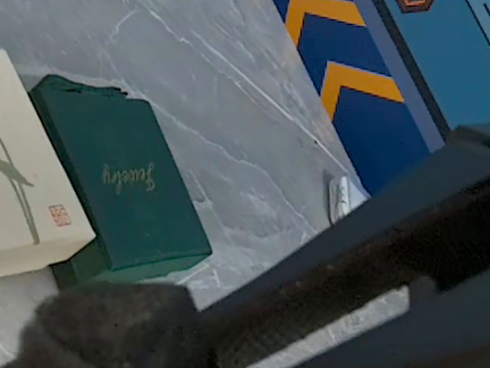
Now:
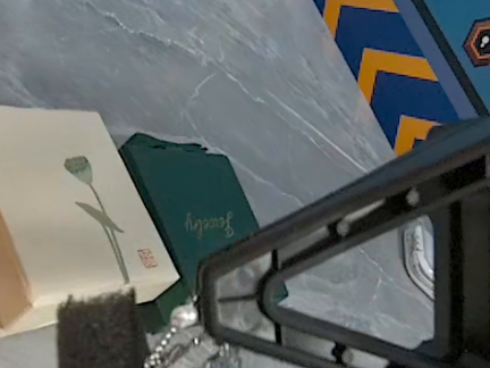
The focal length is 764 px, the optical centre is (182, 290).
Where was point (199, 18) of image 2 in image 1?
out of view
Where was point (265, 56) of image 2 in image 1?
out of view
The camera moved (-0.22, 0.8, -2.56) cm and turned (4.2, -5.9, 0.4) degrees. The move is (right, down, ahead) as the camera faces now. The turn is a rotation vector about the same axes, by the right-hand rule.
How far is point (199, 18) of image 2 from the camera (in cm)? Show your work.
Same point in image 1: out of view, so can't triangulate
Estimated depth ≈ 57.9 cm
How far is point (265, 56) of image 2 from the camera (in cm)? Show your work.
Same point in image 1: out of view, so can't triangulate
Estimated depth ≈ 62.9 cm
